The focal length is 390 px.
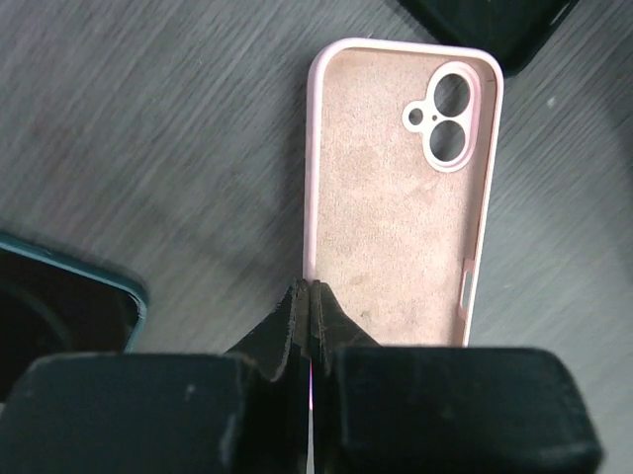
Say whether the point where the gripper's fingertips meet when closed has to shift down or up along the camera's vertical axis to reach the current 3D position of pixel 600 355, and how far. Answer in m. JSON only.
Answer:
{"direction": "down", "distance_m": 0.052}

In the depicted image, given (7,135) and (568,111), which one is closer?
(7,135)

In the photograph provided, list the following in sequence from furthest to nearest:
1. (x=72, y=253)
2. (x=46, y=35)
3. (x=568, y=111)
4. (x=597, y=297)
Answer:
(x=597, y=297) > (x=568, y=111) > (x=72, y=253) > (x=46, y=35)

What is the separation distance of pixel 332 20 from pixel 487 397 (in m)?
0.151

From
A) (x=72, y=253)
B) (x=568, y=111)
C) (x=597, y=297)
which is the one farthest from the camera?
(x=597, y=297)

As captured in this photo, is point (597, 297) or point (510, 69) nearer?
point (510, 69)

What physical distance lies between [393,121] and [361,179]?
2.4 centimetres

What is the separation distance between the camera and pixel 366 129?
0.465ft

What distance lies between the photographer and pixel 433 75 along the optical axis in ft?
0.463

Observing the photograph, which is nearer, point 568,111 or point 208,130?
point 208,130

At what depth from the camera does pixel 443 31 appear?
0.152m

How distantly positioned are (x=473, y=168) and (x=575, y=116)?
0.068 m

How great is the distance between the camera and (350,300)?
0.544ft

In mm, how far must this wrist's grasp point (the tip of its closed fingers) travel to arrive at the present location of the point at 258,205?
42

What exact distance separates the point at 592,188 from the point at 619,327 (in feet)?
0.311

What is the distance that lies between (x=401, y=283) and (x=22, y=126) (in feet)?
0.518

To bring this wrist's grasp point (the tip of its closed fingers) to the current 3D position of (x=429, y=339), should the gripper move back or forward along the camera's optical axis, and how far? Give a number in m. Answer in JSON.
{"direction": "forward", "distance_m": 0.034}

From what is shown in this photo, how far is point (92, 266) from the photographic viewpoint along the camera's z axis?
0.520 feet

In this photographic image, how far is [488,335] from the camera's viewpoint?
0.691 feet

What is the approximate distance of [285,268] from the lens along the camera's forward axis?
17.6 centimetres

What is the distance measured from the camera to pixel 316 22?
5.76 inches

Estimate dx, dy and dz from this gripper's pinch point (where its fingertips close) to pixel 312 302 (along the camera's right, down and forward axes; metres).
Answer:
(0.002, 0.000, -0.035)

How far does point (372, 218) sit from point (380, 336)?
57 millimetres

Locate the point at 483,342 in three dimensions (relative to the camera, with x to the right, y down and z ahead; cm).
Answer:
(9.1, 5.7, 21.2)

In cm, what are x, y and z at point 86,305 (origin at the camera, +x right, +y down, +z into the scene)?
(-9.5, 2.7, 15.8)

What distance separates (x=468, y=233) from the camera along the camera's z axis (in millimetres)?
166

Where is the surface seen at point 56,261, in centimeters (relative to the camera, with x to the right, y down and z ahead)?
(-10.3, 0.9, 15.1)
